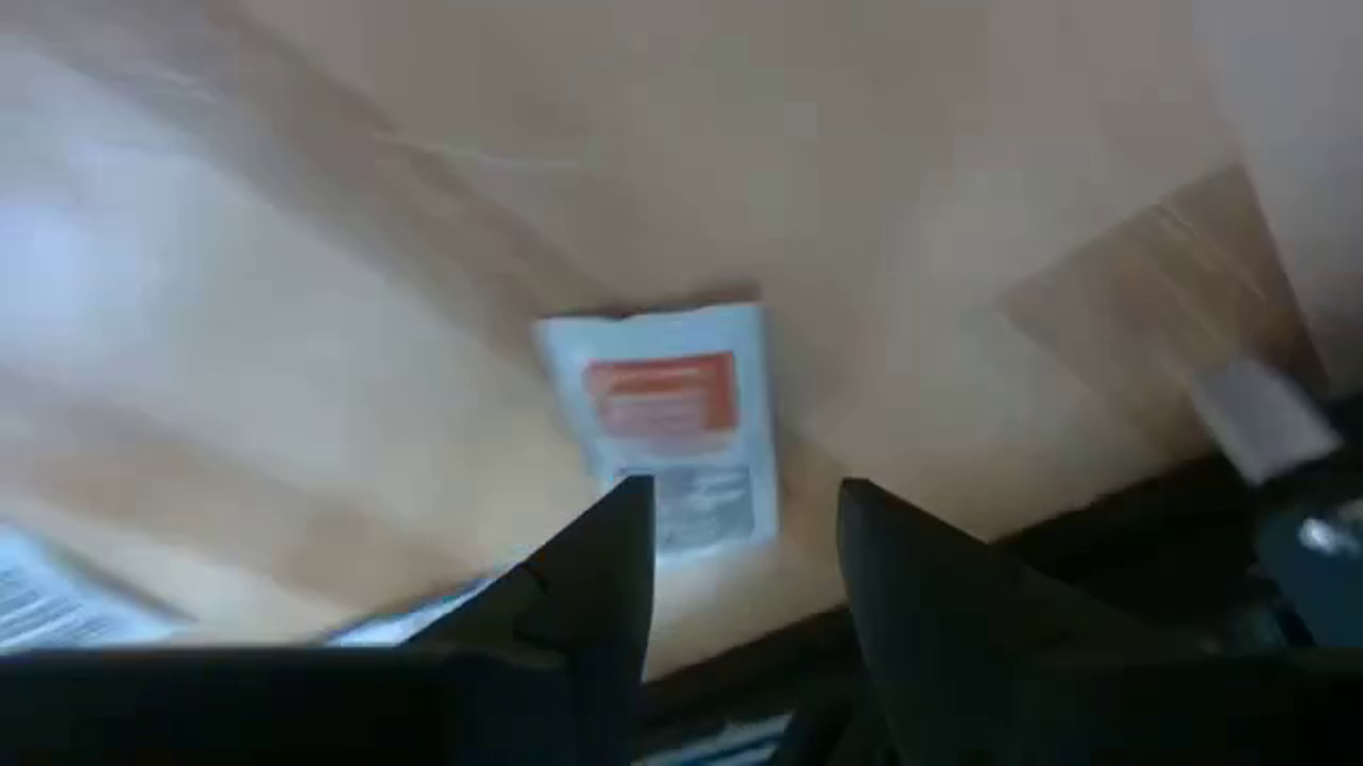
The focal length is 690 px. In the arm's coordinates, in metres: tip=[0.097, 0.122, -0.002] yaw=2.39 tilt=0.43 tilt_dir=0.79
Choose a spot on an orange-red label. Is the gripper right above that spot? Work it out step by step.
Orange-red label: at (661, 396)
Going straight down, the gripper lands at: (750, 503)
Error right in the picture ≈ -0.013 m
Error up in the picture ≈ 0.026 m
Picture right, in the arm's axes = (cos(yaw), sin(yaw)) = (cos(2.39), sin(2.39)) = (-0.731, 0.683)
Picture up, in the arm's axes = (-sin(yaw), cos(yaw)) = (-0.683, -0.731)
Move = error right · picture right + error up · picture up = -0.013 · (-0.731, 0.683) + 0.026 · (-0.683, -0.731) = (-0.008, -0.028) m
Goal = tip + move = (0.097, 0.122) + (-0.008, -0.028) = (0.089, 0.094) m
Distance to move = √((-0.008)² + (-0.028)²) = 0.029 m
Lined up (within 0.02 m)? 0.029 ≥ 0.02, so no
